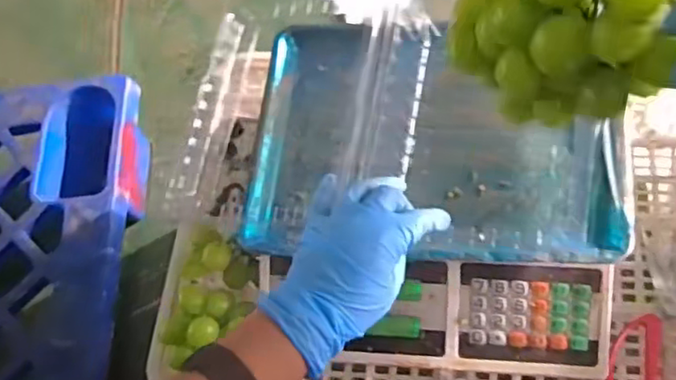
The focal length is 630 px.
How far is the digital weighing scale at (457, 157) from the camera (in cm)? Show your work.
Edge pixels: (254, 147), (625, 150)
True size: about 33.9 cm
Size in the image = sqrt((625 - 254)^2 + (150 - 147)^2) = 371 px
Depth = focal length * true size / size in the image = 630 * 33.9 / 371 = 57.6 cm
